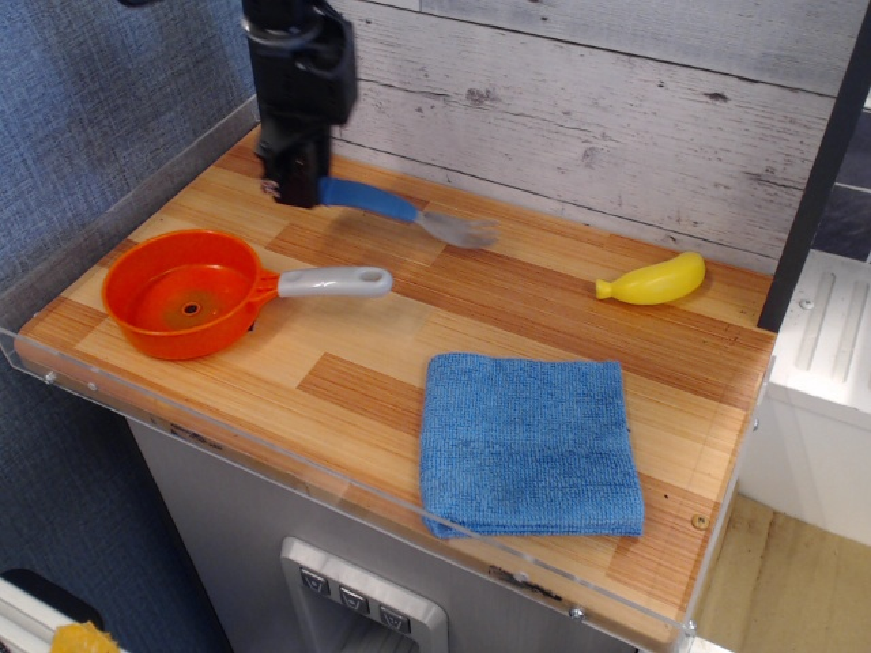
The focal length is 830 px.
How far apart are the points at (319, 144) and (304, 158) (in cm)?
4.7
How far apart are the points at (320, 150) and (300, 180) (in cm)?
3.3
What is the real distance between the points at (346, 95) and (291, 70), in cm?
3.1
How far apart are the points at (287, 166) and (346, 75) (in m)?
0.060
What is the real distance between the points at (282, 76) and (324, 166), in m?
0.085
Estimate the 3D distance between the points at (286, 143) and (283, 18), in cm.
6.2
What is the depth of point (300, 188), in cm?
48.8
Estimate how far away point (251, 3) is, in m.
0.412
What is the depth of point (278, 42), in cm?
41.6
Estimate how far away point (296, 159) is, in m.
0.460
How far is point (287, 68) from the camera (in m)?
0.433
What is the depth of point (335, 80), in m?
0.433
